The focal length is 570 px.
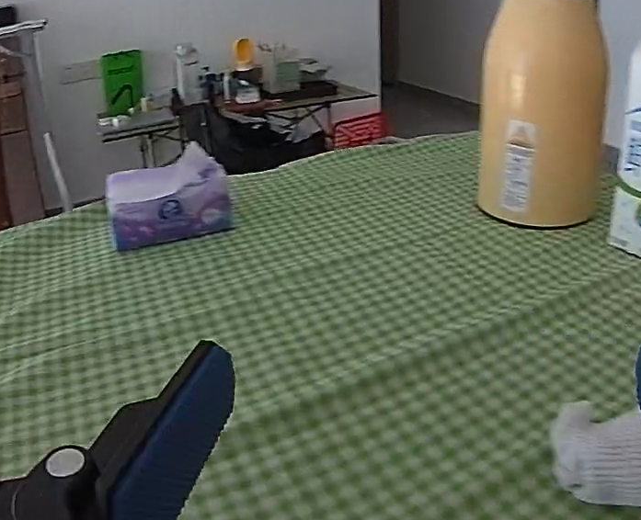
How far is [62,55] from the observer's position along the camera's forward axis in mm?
2245

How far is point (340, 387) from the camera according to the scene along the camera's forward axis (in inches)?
14.92

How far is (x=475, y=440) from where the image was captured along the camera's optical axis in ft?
1.075

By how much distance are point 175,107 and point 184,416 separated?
190.4 centimetres

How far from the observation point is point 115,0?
2.247 meters

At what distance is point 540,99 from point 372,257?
23.2cm

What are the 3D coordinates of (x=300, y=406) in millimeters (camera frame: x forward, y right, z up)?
(367, -16, -97)

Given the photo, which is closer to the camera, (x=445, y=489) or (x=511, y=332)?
(x=445, y=489)

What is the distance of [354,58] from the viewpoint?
2888 millimetres

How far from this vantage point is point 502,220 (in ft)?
1.967

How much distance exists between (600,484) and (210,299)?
356 millimetres

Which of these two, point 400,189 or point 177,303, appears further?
point 400,189

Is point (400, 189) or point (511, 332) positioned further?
point (400, 189)

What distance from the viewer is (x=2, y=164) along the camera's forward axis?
726 millimetres

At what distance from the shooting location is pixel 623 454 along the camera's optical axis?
242mm

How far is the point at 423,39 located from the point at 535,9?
3958mm

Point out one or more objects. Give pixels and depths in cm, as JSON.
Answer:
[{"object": "white sock", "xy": [602, 453], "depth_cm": 24.7}]

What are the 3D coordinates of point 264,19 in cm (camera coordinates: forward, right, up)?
(258.7, -30.9, 115.2)
